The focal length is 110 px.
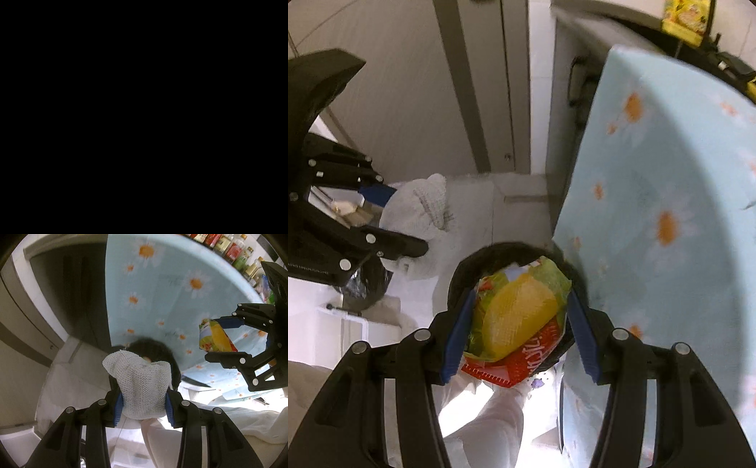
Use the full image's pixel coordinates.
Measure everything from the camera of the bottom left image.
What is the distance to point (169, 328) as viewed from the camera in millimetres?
303

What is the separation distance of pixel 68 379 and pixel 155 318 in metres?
0.859

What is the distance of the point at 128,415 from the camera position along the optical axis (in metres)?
0.103

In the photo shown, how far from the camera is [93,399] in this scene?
75.5cm

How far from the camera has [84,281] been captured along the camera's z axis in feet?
0.779

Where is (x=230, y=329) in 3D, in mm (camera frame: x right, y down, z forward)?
(199, -57, 198)

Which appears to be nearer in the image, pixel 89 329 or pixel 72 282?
pixel 72 282

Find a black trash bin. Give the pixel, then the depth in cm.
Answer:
(158, 349), 41.7 cm

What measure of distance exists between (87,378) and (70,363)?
8.05 inches

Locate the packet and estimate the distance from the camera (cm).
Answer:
(216, 338), 11.7 cm

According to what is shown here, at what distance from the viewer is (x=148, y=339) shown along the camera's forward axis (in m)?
0.399

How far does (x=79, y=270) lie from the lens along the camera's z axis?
0.197 meters

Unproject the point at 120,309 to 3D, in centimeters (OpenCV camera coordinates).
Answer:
(-6.7, -12.5, 28.7)

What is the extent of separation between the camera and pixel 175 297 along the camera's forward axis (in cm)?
20.0

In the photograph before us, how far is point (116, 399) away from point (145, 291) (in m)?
0.217

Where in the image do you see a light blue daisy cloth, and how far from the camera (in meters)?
(162, 288), 0.191 meters

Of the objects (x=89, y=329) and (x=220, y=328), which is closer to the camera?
(x=220, y=328)

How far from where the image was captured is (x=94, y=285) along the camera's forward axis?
0.821ft

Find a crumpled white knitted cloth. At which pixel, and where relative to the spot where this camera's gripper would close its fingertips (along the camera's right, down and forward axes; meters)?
(141, 385), offset (-0.002, -0.007, -0.034)

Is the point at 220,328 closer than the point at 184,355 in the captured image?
Yes

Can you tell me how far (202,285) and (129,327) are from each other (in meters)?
0.269
